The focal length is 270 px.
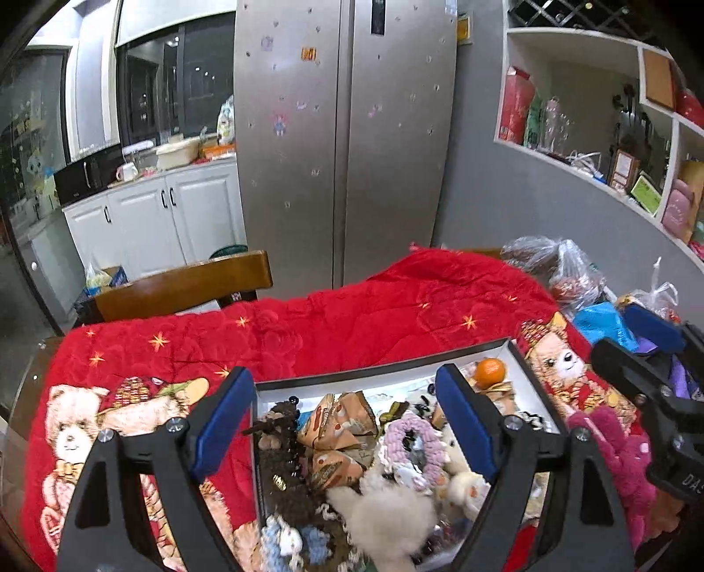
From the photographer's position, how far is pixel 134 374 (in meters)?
0.26

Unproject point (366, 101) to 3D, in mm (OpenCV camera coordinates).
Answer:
(81, -727, 832)

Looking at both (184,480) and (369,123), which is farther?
(369,123)

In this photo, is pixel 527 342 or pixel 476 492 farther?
pixel 527 342

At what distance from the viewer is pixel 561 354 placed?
28.9 centimetres

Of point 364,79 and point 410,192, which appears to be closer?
point 364,79

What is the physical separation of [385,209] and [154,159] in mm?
1462

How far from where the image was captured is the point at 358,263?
1.29 metres

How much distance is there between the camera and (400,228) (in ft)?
4.01

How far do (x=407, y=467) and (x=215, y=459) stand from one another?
146 millimetres

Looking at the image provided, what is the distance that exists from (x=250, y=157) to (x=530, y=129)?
1026mm

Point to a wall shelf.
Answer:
(585,145)

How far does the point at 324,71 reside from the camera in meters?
0.73

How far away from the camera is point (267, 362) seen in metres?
0.30

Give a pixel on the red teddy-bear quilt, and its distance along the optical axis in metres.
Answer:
(352, 317), 0.370 metres

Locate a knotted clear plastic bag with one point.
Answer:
(559, 269)

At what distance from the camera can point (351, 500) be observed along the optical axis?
0.16m

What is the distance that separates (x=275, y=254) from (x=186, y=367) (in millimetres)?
933

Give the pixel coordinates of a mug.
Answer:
[126, 172]

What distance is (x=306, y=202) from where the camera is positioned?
1.05m

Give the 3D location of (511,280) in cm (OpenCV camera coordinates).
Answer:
(31.5, -2.7, 44.2)
